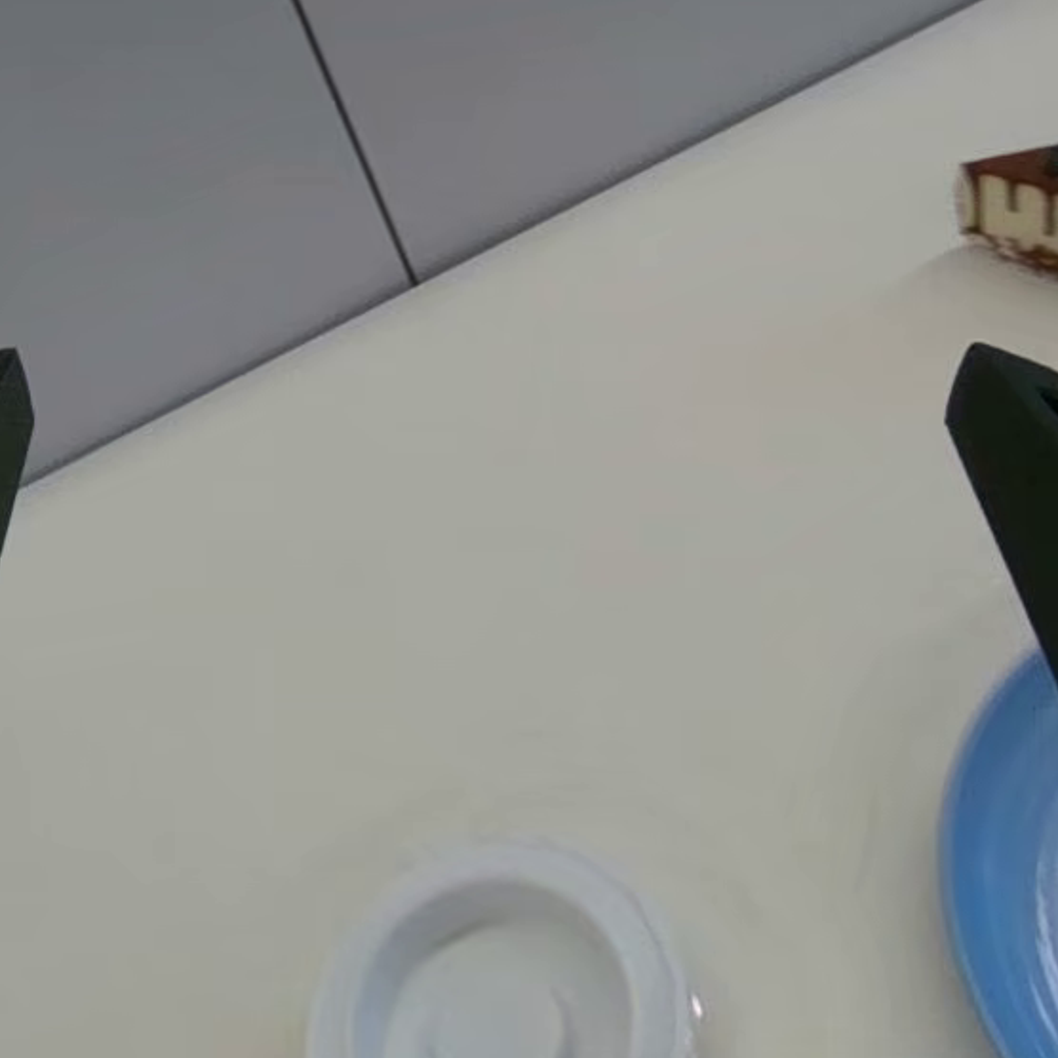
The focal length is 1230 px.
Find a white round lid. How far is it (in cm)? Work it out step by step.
Pixel: (501, 979)
Edge pixels: (332, 961), (676, 961)
Size in the image = 676 - 332 = 344 px
Actual size ≈ 9.6 cm
Depth = focal length × actual size / size in the image = 1230 × 9.6 / 344 = 34.3 cm
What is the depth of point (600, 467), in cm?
49.3
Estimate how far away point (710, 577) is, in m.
0.44
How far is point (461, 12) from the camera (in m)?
0.55
